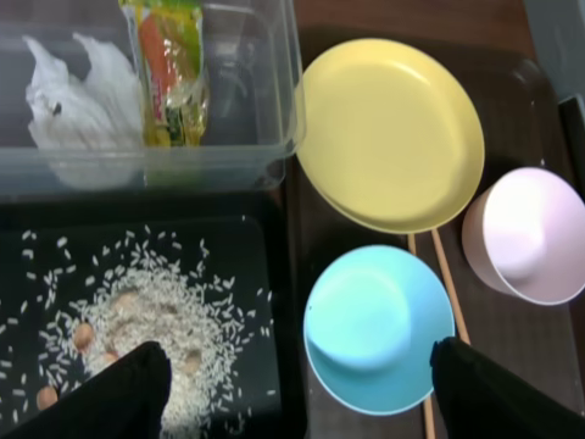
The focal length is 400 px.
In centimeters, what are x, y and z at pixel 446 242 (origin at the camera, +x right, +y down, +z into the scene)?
(14.4, 2.1, 36.7)

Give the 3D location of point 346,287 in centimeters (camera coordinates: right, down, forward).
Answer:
(4.5, 5.6, 32.9)

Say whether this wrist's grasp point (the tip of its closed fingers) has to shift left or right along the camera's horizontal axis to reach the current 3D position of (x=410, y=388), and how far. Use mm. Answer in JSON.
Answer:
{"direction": "right", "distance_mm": 89}

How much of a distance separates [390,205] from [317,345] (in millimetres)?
138

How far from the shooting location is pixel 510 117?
16.28 inches

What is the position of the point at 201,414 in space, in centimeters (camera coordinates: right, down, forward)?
(-6.7, 14.3, 29.0)

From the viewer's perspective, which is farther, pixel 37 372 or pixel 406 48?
pixel 406 48

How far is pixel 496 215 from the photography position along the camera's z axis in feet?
1.251

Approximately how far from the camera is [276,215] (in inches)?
11.88

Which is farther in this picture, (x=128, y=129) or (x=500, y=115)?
(x=500, y=115)

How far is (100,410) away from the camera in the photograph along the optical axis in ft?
0.224

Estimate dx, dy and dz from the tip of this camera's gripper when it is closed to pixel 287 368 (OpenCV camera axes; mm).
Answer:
(-4, 80, 207)

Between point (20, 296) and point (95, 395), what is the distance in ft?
0.859

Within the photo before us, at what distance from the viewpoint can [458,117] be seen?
0.378 meters

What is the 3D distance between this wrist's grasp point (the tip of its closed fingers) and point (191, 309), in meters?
0.223

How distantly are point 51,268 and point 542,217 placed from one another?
0.425m

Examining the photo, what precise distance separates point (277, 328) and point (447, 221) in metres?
0.170

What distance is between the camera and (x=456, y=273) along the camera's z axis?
0.364m

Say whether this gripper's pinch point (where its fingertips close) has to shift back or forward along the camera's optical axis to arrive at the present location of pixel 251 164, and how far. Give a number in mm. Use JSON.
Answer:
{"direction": "forward", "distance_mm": 158}

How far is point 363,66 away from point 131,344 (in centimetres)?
31.1

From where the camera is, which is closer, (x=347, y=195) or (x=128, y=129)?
(x=128, y=129)

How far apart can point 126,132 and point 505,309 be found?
14.29 inches

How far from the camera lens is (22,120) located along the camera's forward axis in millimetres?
299

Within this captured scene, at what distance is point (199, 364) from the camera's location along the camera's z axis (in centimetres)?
29.3

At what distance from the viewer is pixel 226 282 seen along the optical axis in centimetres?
31.3

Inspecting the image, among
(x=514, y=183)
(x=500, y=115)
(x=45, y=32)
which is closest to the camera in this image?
(x=45, y=32)

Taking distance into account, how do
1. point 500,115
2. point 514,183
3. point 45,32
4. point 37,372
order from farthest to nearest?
point 500,115 → point 514,183 → point 45,32 → point 37,372
